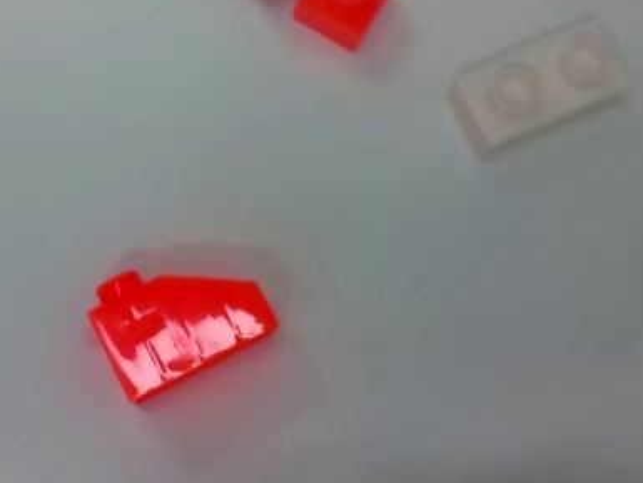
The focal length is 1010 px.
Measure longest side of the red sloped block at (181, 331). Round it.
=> 3 cm.
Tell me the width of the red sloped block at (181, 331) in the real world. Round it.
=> 2 cm.
